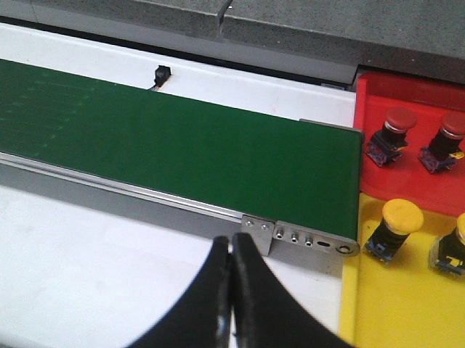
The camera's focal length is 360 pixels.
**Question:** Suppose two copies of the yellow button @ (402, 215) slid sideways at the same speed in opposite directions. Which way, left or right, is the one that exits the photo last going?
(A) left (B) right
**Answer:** A

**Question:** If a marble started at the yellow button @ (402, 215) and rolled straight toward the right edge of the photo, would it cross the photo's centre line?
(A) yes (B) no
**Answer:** B

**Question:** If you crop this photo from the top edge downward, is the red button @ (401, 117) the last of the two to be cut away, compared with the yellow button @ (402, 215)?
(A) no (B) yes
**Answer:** A

